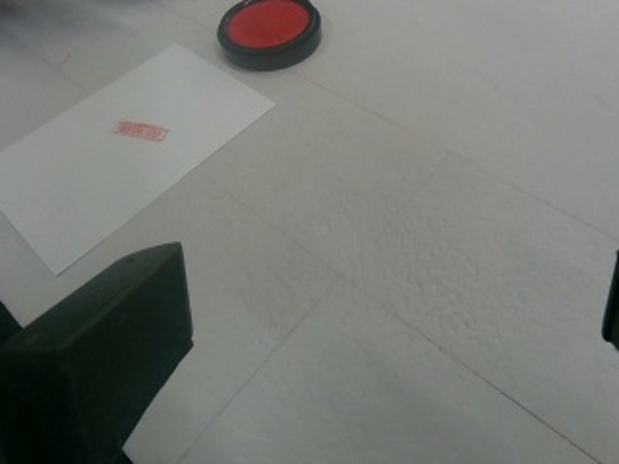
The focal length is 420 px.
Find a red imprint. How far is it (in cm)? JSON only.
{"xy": [151, 132], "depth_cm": 25.0}
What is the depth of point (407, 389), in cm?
16.7
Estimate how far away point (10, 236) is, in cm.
21.7
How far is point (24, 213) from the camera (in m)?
0.223
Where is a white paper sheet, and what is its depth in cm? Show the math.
Position in the image: (88, 169)
Opposite edges: (13, 224), (213, 68)
Span in pixels = √((213 - 13)² + (224 - 68)²) = 254 px
Actual span ≈ 14.6 cm
Depth = focal length × actual span / span in pixels = 420 × 14.6 / 254 = 24.1 cm
